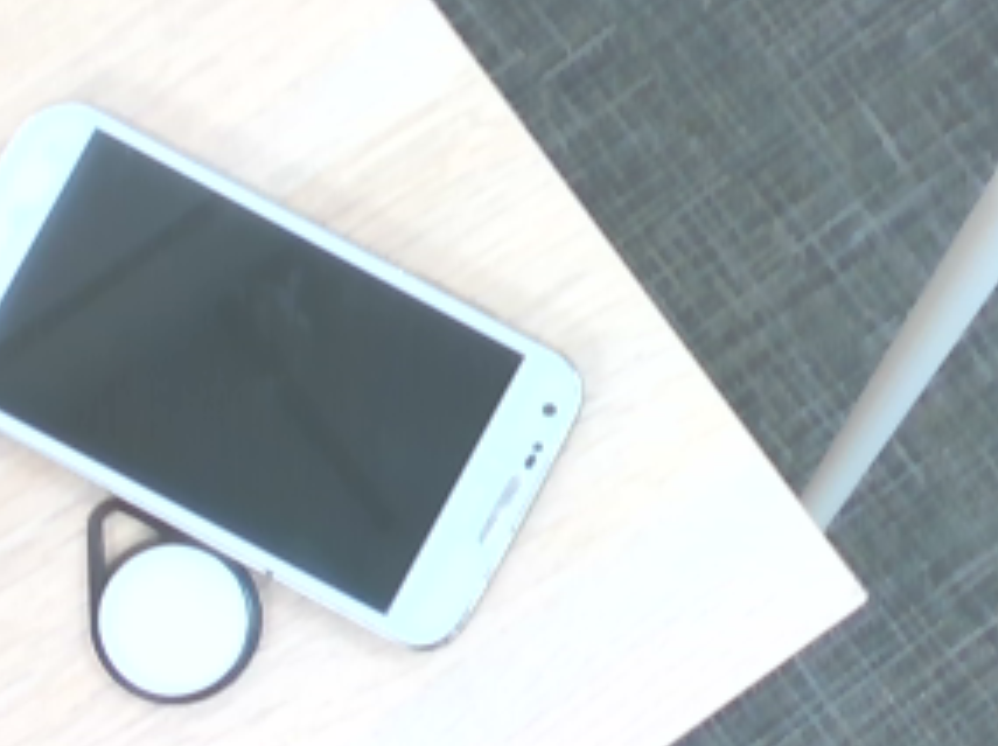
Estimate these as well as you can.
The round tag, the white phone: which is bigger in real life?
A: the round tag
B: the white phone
B
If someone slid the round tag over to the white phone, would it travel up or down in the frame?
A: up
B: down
A
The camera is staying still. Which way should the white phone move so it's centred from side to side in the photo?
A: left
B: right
B
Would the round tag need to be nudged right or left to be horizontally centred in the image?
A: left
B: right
B
